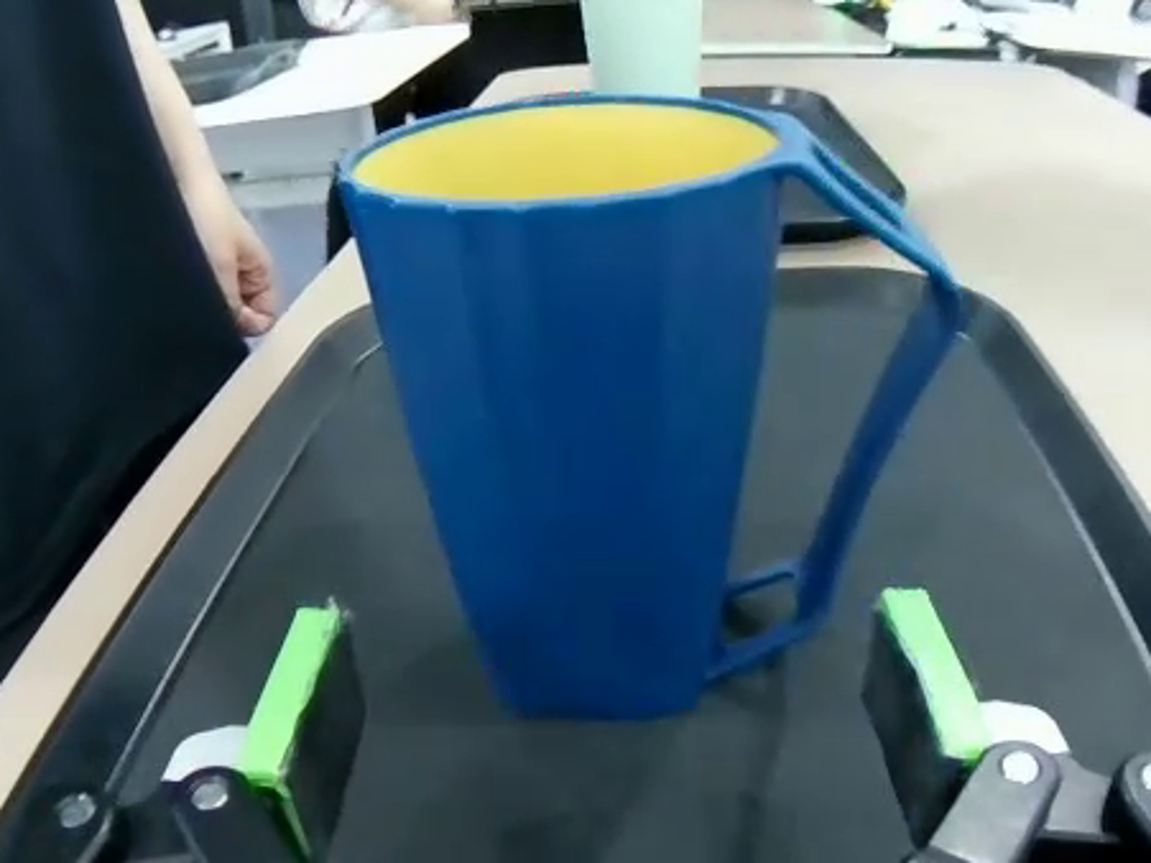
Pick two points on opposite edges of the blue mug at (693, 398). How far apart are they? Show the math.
Physical size ≈ 12.4 cm
Edge pixels: (612, 99), (765, 660)
Size in pixels = sqrt((765 - 612)^2 + (660 - 99)^2) = 581 px
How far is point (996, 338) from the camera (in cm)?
31.8
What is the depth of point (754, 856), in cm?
15.3
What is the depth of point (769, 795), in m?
0.17
